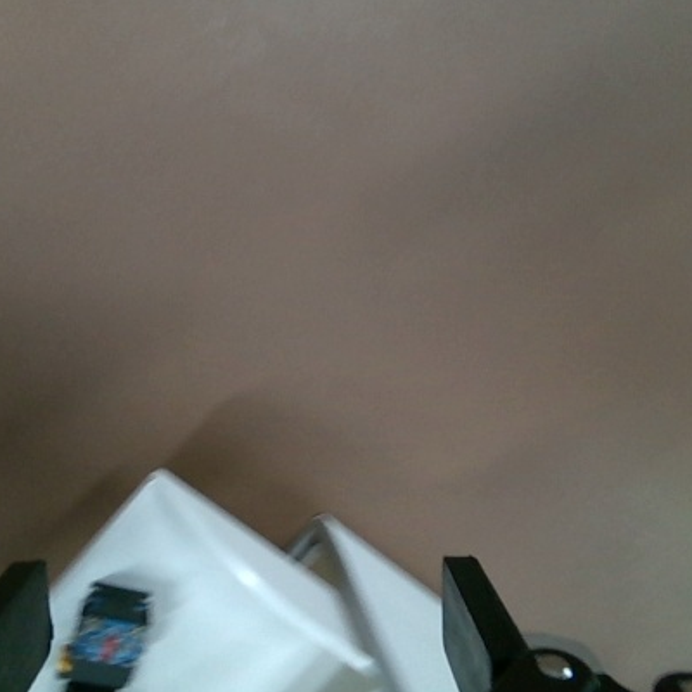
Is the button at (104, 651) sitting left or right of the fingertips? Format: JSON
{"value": "left"}
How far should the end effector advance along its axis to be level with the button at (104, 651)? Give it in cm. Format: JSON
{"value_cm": 18.8}
